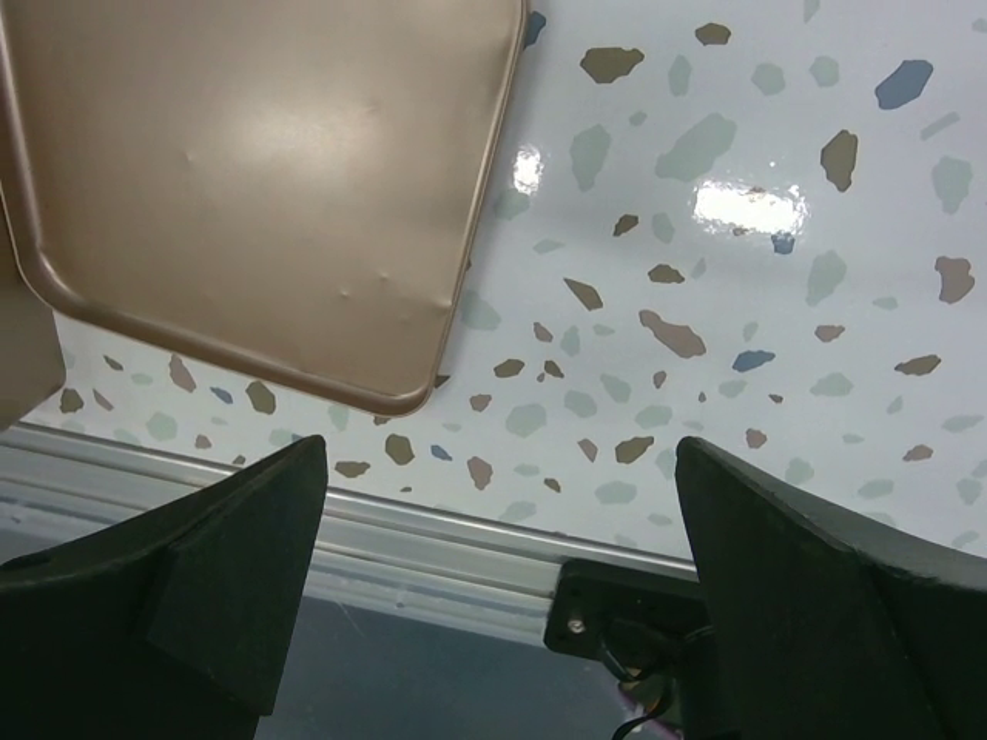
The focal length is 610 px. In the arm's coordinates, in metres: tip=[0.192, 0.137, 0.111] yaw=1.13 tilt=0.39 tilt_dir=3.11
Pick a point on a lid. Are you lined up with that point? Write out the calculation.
Lid: at (241, 181)
Where the gripper would land: (545, 292)
Gap right in the image ≈ -0.119 m
Gap up in the image ≈ 0.040 m
Image right, in the arm's axes = (cos(yaw), sin(yaw)) = (cos(1.13), sin(1.13)) = (0.427, 0.904)
Image up, in the arm's axes = (-sin(yaw), cos(yaw)) = (-0.904, 0.427)
Move = gap right × image right + gap up × image up = -0.119 × (0.427, 0.904) + 0.040 × (-0.904, 0.427) = (-0.087, -0.090) m
New position = tip + move = (0.192, 0.137) + (-0.087, -0.090) = (0.105, 0.047) m
Distance to move = √((-0.087)² + (-0.090)²) = 0.125 m
Lined up (within 0.02 m)? 0.125 ≥ 0.02, so no
